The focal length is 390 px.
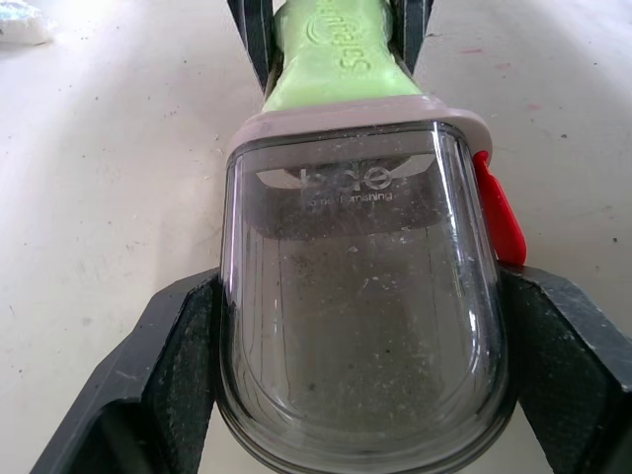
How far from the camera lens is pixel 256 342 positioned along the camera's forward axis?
78mm

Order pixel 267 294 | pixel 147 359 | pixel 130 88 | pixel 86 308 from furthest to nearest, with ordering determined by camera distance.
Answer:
1. pixel 130 88
2. pixel 86 308
3. pixel 267 294
4. pixel 147 359

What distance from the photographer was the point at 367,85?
0.108 m

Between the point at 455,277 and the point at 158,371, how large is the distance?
57mm

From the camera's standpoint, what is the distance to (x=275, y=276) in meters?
0.084

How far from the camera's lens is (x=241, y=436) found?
7.5cm

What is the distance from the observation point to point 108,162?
0.179m

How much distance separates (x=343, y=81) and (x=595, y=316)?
0.274 ft

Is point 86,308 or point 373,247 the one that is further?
point 86,308

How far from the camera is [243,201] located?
93 mm

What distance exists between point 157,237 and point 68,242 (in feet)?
0.120

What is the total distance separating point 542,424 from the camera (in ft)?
0.239

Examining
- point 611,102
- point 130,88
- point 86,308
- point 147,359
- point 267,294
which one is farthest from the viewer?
point 130,88

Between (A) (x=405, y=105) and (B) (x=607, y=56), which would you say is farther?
(B) (x=607, y=56)

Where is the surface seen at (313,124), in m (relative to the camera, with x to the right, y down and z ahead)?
(-0.001, -0.028, 0.095)

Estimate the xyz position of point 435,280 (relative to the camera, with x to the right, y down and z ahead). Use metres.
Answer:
(0.024, 0.009, 0.079)

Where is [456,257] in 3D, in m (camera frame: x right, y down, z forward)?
(0.029, 0.004, 0.081)

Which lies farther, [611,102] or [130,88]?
[130,88]

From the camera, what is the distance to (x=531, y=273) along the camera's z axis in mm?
80

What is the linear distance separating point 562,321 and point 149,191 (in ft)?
0.508

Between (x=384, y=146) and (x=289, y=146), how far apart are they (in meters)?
0.023

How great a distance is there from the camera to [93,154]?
18.3 cm

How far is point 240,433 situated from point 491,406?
0.048m
